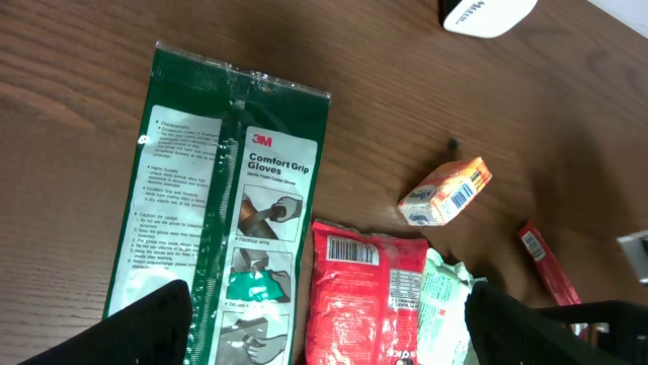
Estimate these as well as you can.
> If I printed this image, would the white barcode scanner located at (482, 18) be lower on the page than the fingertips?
No.
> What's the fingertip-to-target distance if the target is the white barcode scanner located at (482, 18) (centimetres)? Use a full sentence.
Right now, the white barcode scanner located at (482, 18) is 35 cm from the gripper tips.
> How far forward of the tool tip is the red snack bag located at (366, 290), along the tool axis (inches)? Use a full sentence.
Along the tool axis, the red snack bag located at (366, 290) sits beyond the tool tip by 5 in.
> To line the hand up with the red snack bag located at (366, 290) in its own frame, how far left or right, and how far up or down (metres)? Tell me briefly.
The gripper should go 0.03 m right and 0.12 m down.
